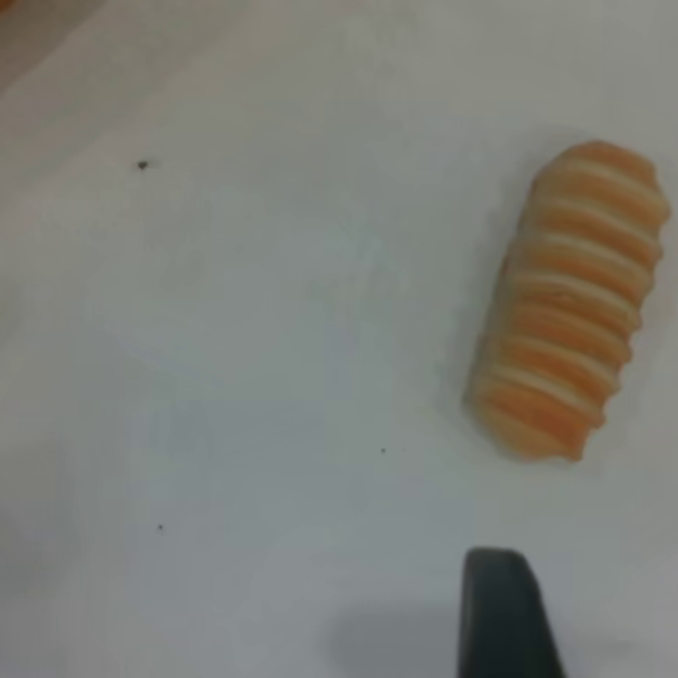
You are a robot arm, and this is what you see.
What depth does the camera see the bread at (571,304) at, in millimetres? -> approximately 396 millimetres
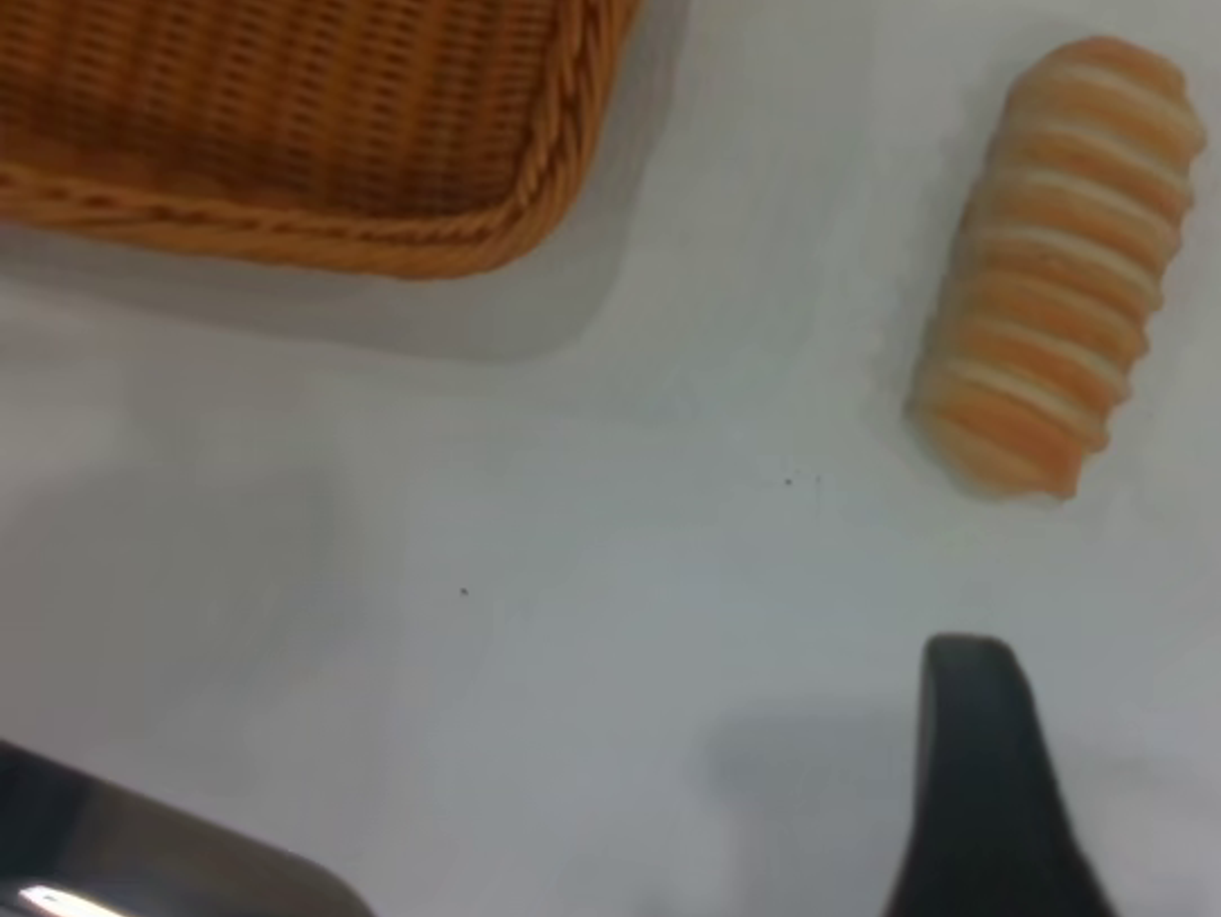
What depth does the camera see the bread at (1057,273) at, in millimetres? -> approximately 397 millimetres
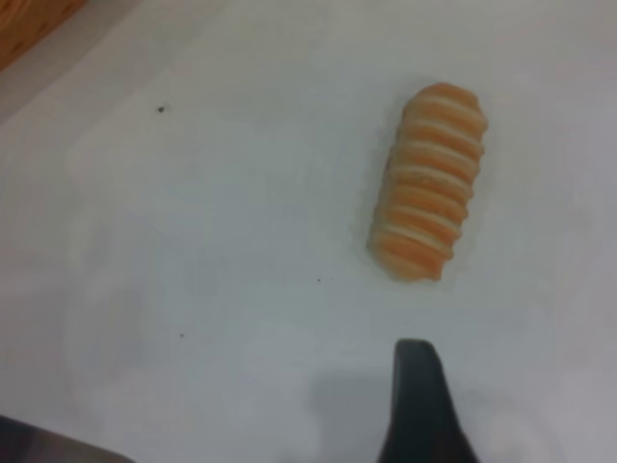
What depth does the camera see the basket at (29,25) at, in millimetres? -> approximately 418 millimetres
